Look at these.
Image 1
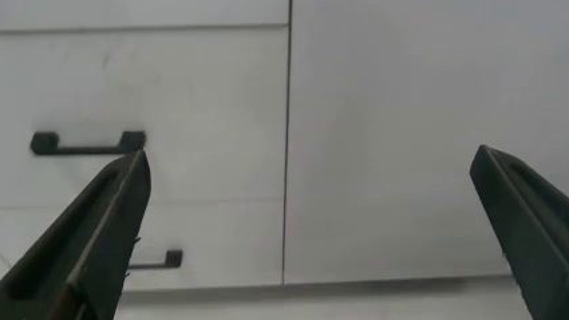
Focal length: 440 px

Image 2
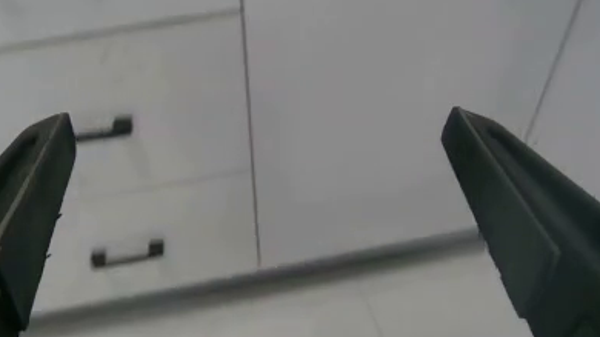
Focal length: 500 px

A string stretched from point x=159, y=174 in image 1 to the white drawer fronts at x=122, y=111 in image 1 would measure 9.3 centimetres.
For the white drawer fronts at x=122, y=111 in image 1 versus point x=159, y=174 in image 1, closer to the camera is the white drawer fronts at x=122, y=111 in image 1.
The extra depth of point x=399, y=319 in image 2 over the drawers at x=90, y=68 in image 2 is 36.3 centimetres.
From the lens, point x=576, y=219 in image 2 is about 10.1 centimetres away.
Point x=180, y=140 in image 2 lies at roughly 60.8 centimetres from the camera.
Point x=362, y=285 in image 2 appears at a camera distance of 91.3 centimetres.
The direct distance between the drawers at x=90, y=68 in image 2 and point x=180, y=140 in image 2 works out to 14.4 centimetres.
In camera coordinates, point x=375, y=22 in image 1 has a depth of 35.3 centimetres.
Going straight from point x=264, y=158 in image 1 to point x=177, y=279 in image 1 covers 29.2 centimetres.
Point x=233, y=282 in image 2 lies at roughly 89.1 centimetres from the camera.
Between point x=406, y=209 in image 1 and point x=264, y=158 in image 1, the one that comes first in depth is point x=264, y=158 in image 1.
